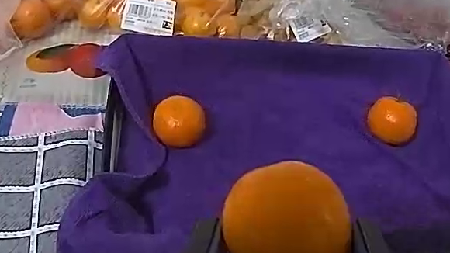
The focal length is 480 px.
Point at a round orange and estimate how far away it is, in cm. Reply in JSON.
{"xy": [391, 119], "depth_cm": 39.3}
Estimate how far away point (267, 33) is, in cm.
46.2
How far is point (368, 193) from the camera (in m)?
0.369
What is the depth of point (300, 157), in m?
0.383
